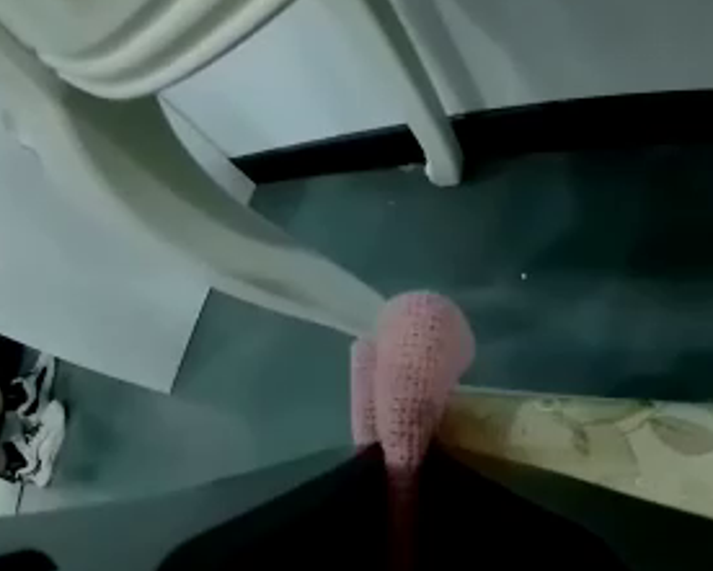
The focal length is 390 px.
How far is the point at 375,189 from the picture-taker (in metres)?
0.779

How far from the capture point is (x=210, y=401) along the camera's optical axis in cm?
80.3

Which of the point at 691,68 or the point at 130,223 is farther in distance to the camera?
the point at 691,68

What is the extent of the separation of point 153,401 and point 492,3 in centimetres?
104.9

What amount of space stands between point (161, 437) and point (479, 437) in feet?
3.059

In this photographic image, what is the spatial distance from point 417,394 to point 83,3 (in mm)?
128

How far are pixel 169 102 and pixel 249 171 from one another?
0.843 feet

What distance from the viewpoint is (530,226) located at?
0.575 metres

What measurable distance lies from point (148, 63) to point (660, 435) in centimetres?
15.5

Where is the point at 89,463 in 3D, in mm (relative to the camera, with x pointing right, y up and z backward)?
(-759, -501, -969)

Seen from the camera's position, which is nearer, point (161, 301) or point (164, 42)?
point (164, 42)

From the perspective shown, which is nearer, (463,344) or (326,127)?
(463,344)

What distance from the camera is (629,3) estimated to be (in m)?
0.334

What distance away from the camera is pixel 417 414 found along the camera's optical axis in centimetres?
10.1

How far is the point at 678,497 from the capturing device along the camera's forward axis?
73mm

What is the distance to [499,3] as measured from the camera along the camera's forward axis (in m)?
0.409

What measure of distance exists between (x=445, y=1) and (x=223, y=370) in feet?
2.565

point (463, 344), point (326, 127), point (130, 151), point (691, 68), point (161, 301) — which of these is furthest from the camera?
point (161, 301)

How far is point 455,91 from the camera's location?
0.573 m

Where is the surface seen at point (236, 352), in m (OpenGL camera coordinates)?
(-0.253, -0.141, -0.815)

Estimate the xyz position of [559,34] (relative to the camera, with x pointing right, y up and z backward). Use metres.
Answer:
(0.263, 0.336, -0.416)

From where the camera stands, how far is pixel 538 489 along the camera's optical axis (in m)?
0.071

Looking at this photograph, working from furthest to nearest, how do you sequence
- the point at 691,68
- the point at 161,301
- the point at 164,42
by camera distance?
the point at 161,301
the point at 691,68
the point at 164,42
